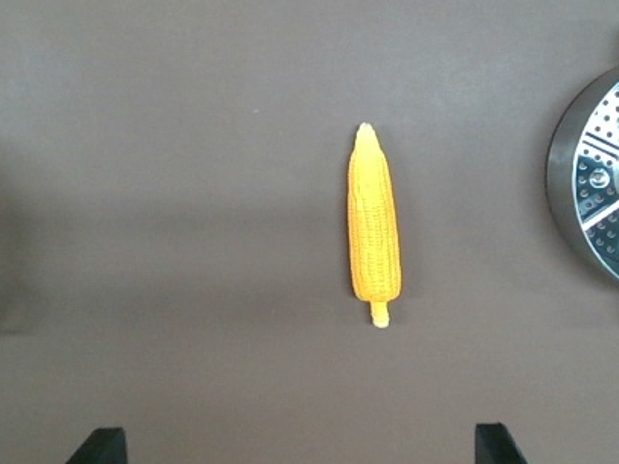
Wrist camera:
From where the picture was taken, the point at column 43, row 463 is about 69.9 cm away.
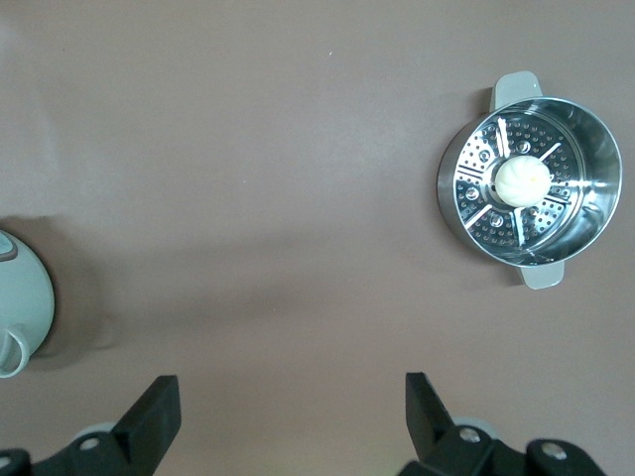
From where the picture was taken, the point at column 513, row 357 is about 64.8 cm away.
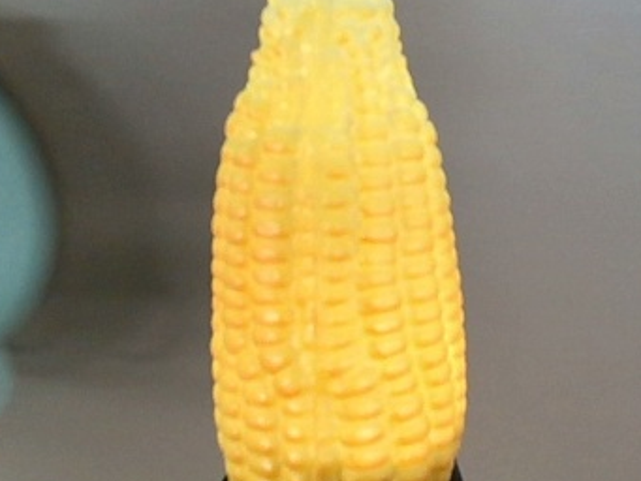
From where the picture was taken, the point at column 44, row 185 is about 49.9 cm away.
